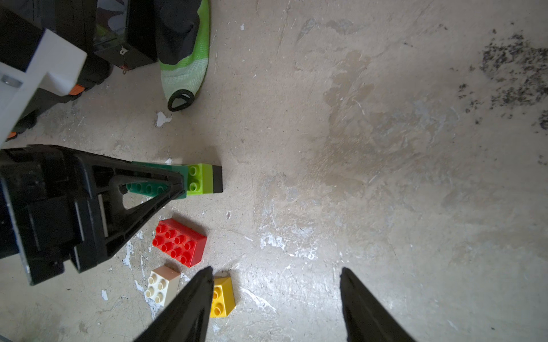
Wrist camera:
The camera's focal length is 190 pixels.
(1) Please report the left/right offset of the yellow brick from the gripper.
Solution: Left: 55 millimetres
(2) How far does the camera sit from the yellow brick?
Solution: Approximately 213 millimetres
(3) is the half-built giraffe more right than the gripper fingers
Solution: No
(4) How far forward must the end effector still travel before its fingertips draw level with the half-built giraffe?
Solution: Approximately 119 millimetres
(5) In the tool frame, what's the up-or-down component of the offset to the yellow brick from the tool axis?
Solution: Down: 123 millimetres
